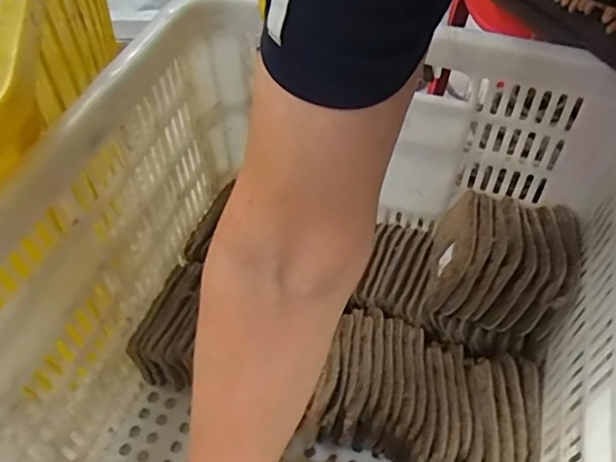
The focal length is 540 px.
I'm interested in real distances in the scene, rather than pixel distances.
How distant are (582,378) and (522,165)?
21.6 centimetres

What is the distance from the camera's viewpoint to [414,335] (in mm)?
541

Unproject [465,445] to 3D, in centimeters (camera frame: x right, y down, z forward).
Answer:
(13.6, 18.5, 46.3)

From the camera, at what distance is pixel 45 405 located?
0.441m

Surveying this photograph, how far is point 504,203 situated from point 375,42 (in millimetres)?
361

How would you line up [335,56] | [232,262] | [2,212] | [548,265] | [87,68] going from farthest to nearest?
[87,68], [548,265], [2,212], [232,262], [335,56]

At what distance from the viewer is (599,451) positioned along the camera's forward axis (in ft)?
1.083

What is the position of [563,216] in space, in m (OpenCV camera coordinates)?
(0.250, -0.014, 0.522)

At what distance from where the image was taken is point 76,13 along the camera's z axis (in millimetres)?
625

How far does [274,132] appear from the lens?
0.245 meters

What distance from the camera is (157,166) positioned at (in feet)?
1.689

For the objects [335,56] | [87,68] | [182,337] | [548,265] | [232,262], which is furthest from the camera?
[87,68]

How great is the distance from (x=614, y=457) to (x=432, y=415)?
0.185 m

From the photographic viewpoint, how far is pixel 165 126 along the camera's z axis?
0.507 metres

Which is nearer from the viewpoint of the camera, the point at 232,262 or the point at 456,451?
the point at 232,262

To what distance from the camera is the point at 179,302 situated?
55.7 cm

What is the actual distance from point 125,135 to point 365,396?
0.308 meters

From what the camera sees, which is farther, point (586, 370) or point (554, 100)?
point (554, 100)

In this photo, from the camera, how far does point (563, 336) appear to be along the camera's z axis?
0.465 m

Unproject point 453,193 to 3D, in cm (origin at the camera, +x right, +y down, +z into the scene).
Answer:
(15.9, -4.1, 58.3)

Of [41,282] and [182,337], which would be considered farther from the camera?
[182,337]

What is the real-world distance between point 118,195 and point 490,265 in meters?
0.330

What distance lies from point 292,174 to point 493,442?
330 mm
